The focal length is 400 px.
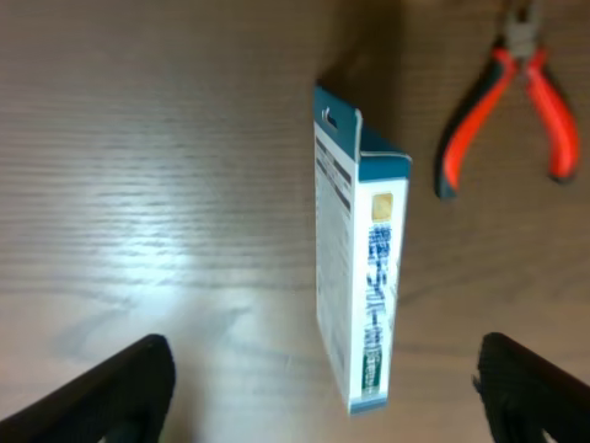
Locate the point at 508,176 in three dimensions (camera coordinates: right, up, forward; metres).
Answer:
(0.127, 0.027, 0.230)

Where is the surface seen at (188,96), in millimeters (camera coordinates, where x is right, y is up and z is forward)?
(-53, 62, 202)

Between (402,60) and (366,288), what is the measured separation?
4.62 inches

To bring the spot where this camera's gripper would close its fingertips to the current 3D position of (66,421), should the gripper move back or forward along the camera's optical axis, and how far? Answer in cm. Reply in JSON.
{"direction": "back", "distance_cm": 3.0}

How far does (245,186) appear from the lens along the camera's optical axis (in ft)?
0.734

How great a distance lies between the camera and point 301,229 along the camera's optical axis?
237 mm

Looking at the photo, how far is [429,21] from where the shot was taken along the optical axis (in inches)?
7.55

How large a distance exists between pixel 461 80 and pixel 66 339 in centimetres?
28.3

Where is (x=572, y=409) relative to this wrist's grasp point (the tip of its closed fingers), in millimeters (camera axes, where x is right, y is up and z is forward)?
(38, 5, -36)

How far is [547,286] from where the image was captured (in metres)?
0.267

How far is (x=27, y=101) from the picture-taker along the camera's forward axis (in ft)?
0.655

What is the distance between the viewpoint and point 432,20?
0.192 meters

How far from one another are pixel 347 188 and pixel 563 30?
152 mm

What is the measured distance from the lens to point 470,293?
26.5 cm

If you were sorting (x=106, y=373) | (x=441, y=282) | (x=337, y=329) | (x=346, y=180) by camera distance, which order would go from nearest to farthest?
1. (x=106, y=373)
2. (x=346, y=180)
3. (x=337, y=329)
4. (x=441, y=282)

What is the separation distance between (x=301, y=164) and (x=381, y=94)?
0.184ft

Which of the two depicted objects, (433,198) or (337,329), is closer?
(337,329)

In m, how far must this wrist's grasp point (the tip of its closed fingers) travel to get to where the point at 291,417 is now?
0.242

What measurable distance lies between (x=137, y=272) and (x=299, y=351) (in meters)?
0.119

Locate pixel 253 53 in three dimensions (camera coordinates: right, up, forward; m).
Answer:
(-0.020, 0.082, 0.195)

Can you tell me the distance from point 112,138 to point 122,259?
0.235 ft

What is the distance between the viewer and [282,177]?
8.77 inches

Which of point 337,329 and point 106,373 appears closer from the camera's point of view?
point 106,373

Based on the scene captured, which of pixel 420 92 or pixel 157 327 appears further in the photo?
pixel 157 327

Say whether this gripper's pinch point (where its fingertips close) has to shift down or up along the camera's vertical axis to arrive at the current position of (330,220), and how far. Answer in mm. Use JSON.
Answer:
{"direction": "up", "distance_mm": 35}

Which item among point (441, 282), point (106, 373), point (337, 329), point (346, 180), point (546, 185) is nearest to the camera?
point (106, 373)

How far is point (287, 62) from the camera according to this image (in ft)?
0.647
